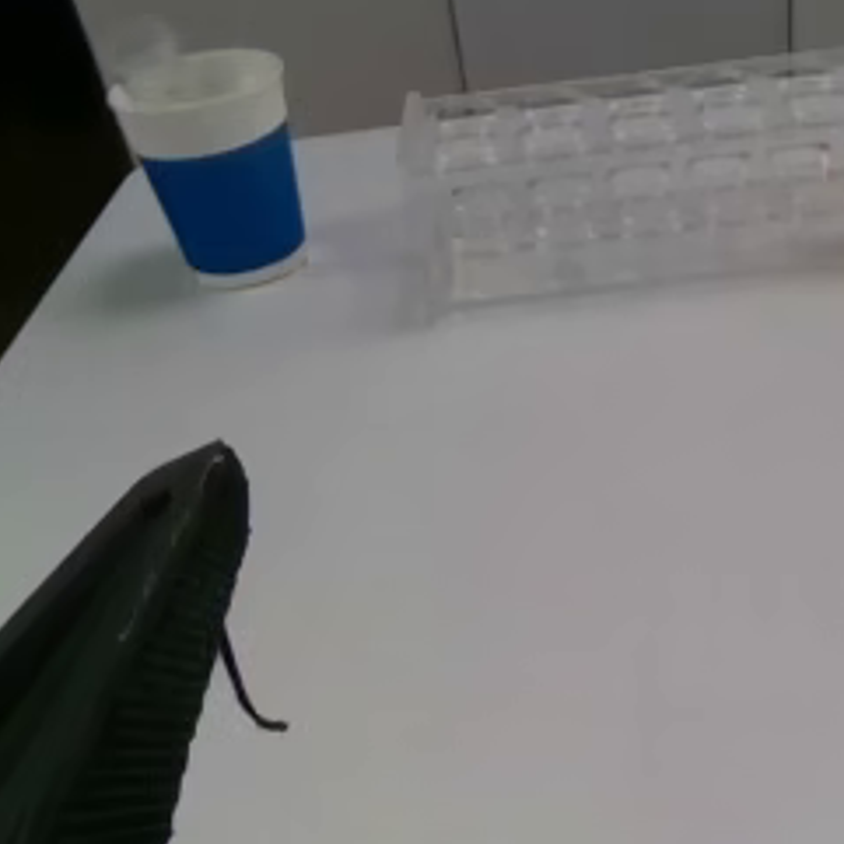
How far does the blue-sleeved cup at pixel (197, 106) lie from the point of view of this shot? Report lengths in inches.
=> 18.9 in or so.
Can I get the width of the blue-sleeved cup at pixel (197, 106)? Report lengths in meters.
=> My estimate is 0.062 m.
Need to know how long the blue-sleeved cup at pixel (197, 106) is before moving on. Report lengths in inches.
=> About 4.3 in.
